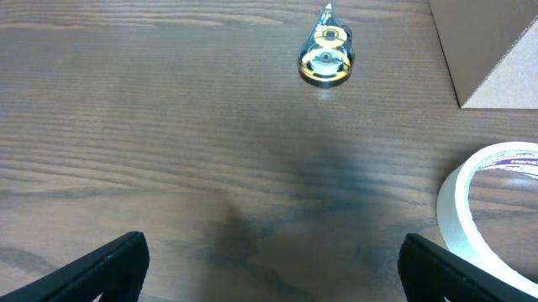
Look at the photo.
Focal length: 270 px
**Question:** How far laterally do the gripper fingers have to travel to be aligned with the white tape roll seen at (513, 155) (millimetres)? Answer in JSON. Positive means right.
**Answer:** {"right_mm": 150}

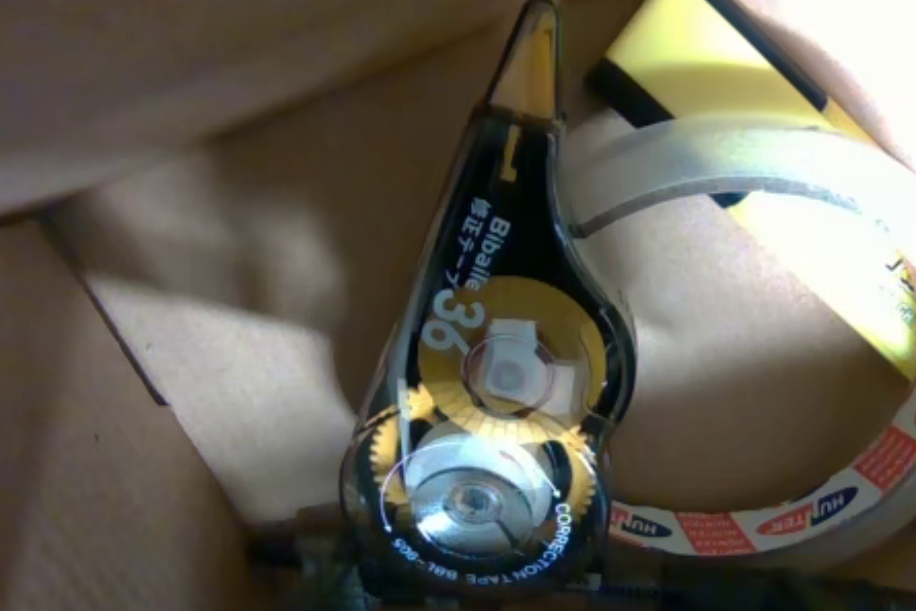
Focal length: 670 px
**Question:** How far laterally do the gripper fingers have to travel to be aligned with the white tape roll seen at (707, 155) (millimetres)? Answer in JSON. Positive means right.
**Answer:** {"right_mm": 24}

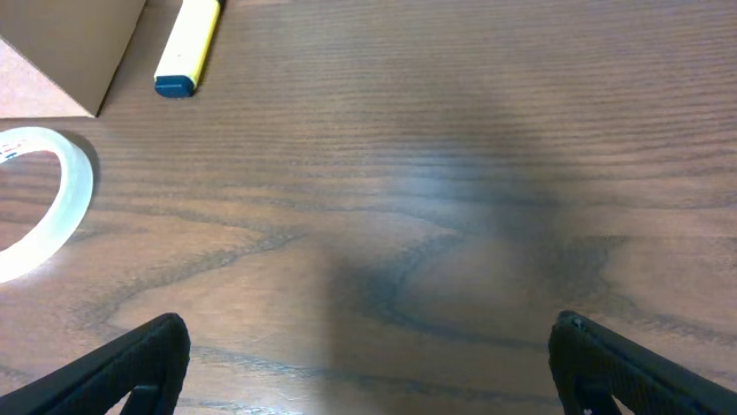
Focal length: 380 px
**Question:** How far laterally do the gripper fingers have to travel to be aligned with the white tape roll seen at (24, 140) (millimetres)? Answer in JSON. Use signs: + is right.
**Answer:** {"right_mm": -210}

